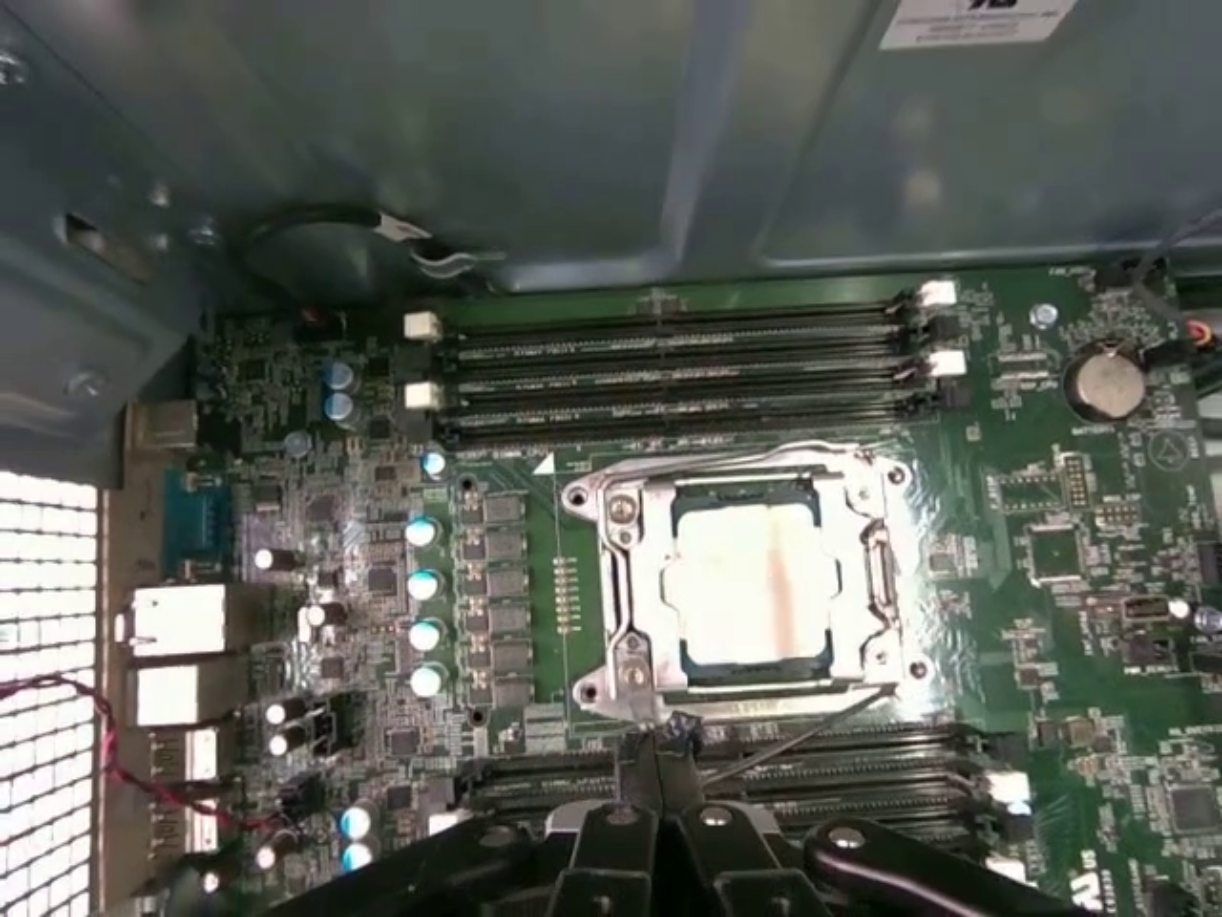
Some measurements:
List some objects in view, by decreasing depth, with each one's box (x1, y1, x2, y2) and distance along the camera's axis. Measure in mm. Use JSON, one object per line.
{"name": "black memory slot", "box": [458, 371, 897, 413], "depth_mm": 226}
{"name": "black memory slot", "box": [437, 399, 926, 451], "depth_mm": 226}
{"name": "green motherboard", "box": [164, 266, 1222, 913], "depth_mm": 225}
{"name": "cylindrical capacitor", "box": [323, 359, 357, 392], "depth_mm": 221}
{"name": "cylindrical capacitor", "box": [323, 392, 357, 428], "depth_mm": 219}
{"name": "cylindrical capacitor", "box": [1193, 606, 1222, 636], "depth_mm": 219}
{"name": "cylindrical capacitor", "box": [420, 451, 449, 480], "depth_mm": 216}
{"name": "cylindrical capacitor", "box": [405, 516, 441, 548], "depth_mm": 214}
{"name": "cylindrical capacitor", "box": [407, 569, 443, 602], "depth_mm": 212}
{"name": "cylindrical capacitor", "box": [407, 619, 445, 653], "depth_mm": 210}
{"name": "cylindrical capacitor", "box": [252, 548, 300, 571], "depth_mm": 209}
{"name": "cylindrical capacitor", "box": [409, 663, 449, 699], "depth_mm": 209}
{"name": "cylindrical capacitor", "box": [306, 602, 348, 629], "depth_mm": 208}
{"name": "cylindrical capacitor", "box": [254, 827, 302, 871], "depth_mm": 206}
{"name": "cylindrical capacitor", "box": [267, 722, 309, 757], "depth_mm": 205}
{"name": "cylindrical capacitor", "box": [342, 842, 374, 873], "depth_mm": 204}
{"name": "cylindrical capacitor", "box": [265, 695, 309, 726], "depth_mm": 204}
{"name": "cylindrical capacitor", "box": [340, 800, 376, 841], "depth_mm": 203}

